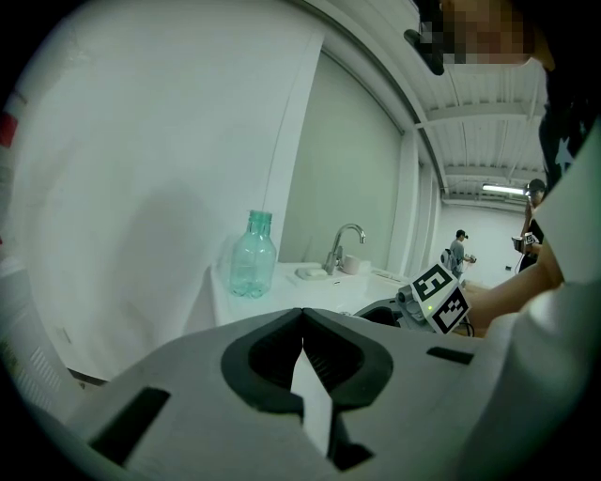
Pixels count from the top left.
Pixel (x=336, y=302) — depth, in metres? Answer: 0.655 m
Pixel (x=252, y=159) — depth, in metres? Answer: 0.455 m
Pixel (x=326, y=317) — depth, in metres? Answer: 0.092 m
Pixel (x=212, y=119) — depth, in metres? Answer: 0.348 m
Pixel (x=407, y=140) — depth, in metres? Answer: 1.455 m
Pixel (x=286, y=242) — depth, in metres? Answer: 0.755 m
